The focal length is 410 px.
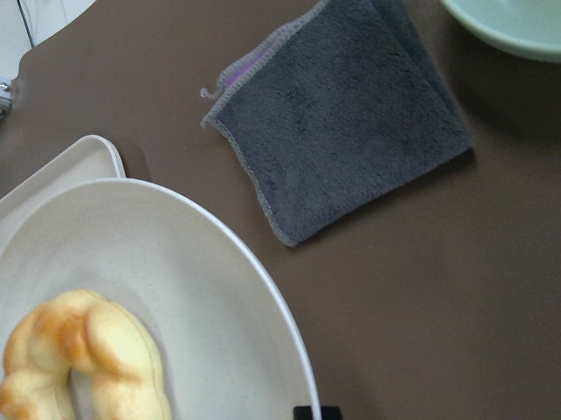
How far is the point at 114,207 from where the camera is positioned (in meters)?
0.194

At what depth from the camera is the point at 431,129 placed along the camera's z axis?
0.218m

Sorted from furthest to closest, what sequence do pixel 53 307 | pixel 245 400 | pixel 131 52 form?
1. pixel 131 52
2. pixel 53 307
3. pixel 245 400

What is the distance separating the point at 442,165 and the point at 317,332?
12.1cm

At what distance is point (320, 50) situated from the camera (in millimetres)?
257

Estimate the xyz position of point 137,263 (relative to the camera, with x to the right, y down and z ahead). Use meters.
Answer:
(-0.071, 0.027, 0.198)

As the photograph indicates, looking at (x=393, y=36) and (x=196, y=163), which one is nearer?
(x=393, y=36)

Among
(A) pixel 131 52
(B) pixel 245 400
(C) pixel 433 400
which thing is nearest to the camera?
(B) pixel 245 400

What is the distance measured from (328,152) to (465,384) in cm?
14.7

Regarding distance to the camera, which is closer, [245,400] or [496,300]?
[245,400]

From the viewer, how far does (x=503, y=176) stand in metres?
0.204

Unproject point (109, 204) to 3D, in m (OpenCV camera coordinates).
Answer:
(-0.082, -0.002, 0.194)

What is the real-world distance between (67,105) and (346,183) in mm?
286

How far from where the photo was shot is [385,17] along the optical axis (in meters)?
0.235

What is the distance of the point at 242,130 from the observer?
276mm

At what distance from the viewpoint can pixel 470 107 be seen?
0.704ft

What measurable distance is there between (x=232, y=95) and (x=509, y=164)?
175 millimetres

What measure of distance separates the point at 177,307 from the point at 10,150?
344 mm

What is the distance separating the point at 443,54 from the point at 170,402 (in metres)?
0.227

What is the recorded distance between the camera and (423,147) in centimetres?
22.0

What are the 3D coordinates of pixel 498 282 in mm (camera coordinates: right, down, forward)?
(109, 37, 203)

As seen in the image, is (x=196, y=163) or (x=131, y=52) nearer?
(x=196, y=163)

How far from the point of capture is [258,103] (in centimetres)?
27.2
